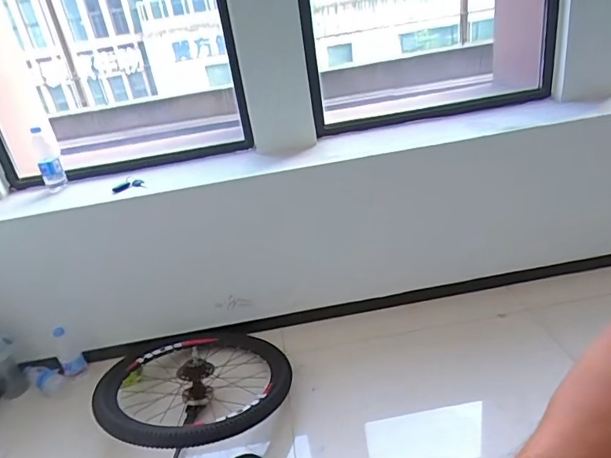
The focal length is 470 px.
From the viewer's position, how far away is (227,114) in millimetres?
1973

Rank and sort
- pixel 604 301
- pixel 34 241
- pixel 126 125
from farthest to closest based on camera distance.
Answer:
pixel 126 125
pixel 604 301
pixel 34 241

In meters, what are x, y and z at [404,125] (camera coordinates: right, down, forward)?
(0.316, -0.334, 1.519)

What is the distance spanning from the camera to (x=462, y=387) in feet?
5.668

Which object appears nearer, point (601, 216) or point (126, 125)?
point (601, 216)

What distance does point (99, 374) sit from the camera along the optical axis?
1.503m

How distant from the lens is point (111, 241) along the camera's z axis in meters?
1.385

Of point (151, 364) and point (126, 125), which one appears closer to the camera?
point (151, 364)

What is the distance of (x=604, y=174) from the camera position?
1.448 meters

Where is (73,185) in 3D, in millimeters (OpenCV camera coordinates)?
(-700, -132, 1428)

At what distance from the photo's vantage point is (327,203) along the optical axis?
1.486 m

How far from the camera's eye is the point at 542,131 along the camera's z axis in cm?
131.2

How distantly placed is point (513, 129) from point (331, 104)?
103.5cm

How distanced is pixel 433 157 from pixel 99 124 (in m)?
1.443

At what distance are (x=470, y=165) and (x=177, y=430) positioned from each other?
1082mm

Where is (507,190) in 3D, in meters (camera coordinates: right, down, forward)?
(0.638, -0.120, 1.492)

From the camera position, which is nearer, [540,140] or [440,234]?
[540,140]

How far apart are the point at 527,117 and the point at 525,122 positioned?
0.017m

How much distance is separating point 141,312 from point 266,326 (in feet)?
1.333

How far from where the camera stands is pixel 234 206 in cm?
141.2

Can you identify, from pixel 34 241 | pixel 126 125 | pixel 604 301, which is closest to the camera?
pixel 34 241

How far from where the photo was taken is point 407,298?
1.630 metres

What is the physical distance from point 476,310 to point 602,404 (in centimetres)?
128.7
